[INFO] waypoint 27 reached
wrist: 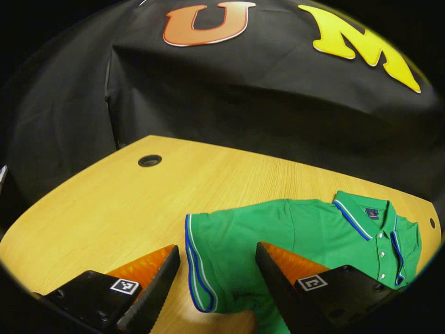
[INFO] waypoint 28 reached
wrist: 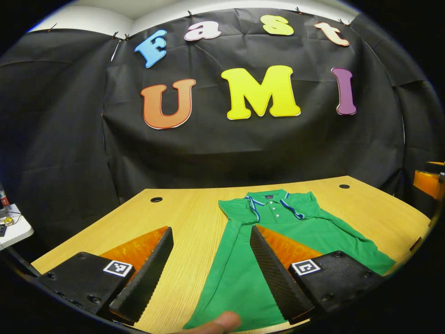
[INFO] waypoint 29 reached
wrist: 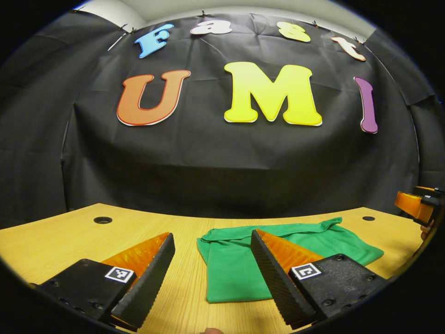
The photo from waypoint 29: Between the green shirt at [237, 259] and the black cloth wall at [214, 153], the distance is 34 centimetres.
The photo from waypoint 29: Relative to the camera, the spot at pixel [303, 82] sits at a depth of 41 centimetres.
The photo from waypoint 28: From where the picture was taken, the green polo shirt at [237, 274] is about 21 centimetres away.
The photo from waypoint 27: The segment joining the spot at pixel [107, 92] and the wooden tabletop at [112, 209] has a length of 58 centimetres.
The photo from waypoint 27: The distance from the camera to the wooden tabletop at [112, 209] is 17 centimetres.
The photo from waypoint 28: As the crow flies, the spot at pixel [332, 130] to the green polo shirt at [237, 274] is 75 centimetres.
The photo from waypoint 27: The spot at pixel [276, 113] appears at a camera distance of 33 centimetres.
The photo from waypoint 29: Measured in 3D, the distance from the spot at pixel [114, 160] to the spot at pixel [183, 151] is 29 centimetres.
